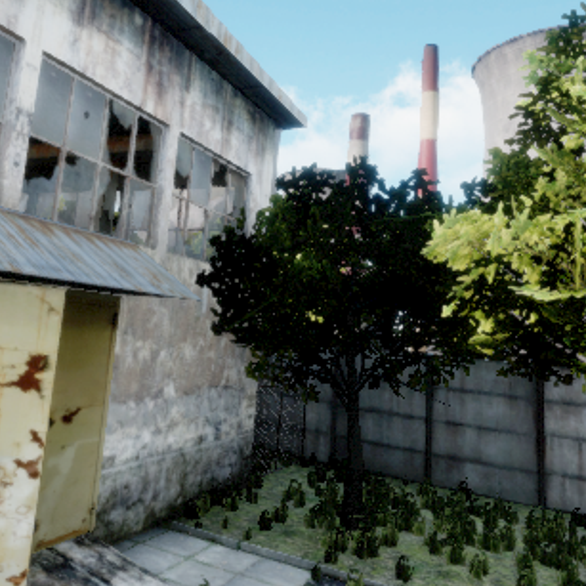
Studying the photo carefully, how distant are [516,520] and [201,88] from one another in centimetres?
1272

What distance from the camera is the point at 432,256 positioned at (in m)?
11.4

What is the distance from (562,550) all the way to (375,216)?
7982mm

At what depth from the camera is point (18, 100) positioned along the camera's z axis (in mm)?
8310

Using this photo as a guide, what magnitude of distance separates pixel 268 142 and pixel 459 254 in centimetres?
761

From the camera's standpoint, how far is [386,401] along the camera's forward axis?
2007cm

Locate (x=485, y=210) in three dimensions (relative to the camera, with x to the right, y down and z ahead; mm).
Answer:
(6866, -3199, 23331)

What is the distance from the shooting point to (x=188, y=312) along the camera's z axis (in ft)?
43.7

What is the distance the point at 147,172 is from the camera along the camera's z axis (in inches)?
724

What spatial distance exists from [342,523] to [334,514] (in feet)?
3.84

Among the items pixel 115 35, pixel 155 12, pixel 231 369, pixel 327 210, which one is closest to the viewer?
pixel 115 35

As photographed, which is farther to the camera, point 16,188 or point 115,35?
point 115,35

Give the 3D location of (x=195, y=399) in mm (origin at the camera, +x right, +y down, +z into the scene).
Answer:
(-2246, 2269, 13861)

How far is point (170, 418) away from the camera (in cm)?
1294

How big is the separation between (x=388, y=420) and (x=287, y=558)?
29.0ft

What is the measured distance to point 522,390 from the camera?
18.8 metres

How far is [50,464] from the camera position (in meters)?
9.64

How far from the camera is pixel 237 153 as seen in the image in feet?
49.5

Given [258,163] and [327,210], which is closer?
[327,210]

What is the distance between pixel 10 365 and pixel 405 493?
12712 millimetres

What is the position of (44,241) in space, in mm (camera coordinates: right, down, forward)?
(-3473, -732, 8095)

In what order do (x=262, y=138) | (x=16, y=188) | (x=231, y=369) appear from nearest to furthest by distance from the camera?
(x=16, y=188), (x=231, y=369), (x=262, y=138)

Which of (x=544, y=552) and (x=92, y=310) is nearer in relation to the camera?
(x=92, y=310)
